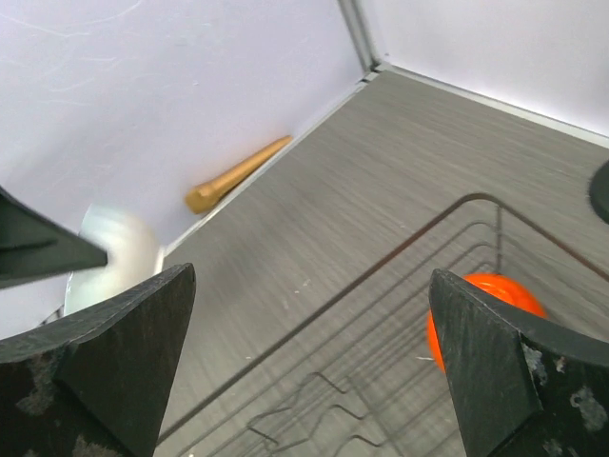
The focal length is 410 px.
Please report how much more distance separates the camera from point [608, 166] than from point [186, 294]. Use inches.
11.9 in more distance.
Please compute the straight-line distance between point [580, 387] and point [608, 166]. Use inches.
Estimated: 19.4 in.
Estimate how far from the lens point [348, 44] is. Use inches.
About 30.4 in from the camera.
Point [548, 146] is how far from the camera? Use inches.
About 20.0 in from the camera.
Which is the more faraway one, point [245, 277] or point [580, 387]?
Point [245, 277].
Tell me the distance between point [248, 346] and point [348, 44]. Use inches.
Just about 22.6 in.
